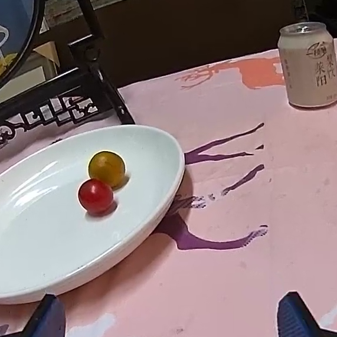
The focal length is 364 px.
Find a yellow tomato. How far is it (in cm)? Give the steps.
Location: (106, 167)
Opposite edges: (91, 159), (127, 178)
Size in the image = sqrt((127 - 91)^2 + (178 - 159)^2) = 41 px
Physical size: about 4.1 cm
Distance from the camera = focal length * physical size / size in the image = 364 * 4.1 / 41 = 36.4 cm
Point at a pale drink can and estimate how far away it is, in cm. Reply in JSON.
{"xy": [310, 65], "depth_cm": 34.5}
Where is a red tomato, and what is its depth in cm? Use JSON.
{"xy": [97, 196], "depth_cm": 31.1}
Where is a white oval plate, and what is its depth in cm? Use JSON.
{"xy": [2, 257], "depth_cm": 32.2}
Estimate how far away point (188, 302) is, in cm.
22.6
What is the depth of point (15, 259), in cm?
31.3
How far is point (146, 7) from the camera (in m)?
1.06
